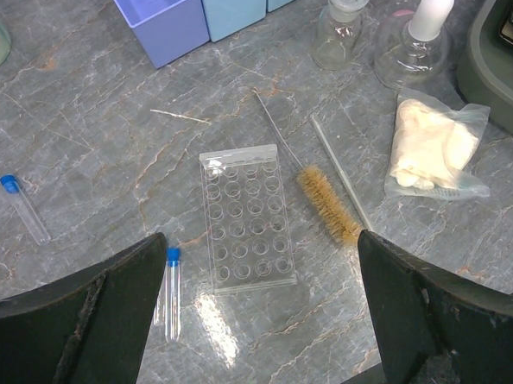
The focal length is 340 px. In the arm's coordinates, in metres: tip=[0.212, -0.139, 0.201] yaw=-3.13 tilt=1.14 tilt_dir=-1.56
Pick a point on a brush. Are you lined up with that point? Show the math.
Brush: pixel (342, 227)
Spot straight below the gripper: (264, 268)
Error right in the picture ≈ 0.075 m
Error up in the picture ≈ 0.038 m
Picture right, in the arm's axes = (cos(yaw), sin(yaw)) = (cos(-3.13), sin(-3.13)) = (-1.000, -0.012)
Picture up, in the arm's axes = (-sin(yaw), cos(yaw)) = (0.012, -1.000)
Move = error right × picture right + error up × picture up = 0.075 × (-1.000, -0.012) + 0.038 × (0.012, -1.000) = (-0.075, -0.039) m
Target = tip + move = (0.212, -0.139) + (-0.075, -0.039) = (0.137, -0.178) m
Distance to move = √((-0.075)² + (-0.039)²) = 0.085 m
Lined up (within 0.02 m)? 0.085 ≥ 0.02, so no
